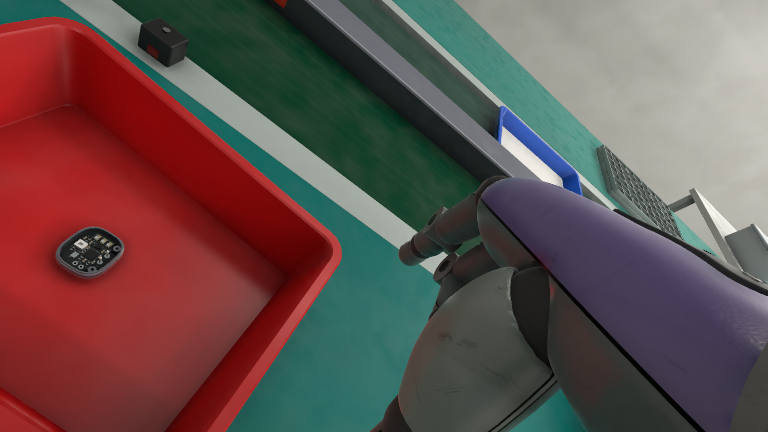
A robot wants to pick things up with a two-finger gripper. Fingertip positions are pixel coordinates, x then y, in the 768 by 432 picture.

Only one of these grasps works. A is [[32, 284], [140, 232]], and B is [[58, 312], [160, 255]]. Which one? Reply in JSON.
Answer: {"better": "A", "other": "slips"}

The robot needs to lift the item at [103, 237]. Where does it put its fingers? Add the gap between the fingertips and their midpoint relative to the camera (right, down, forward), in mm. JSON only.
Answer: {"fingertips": [[53, 229], [126, 280]], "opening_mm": 49, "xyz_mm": [-175, 24, 224]}

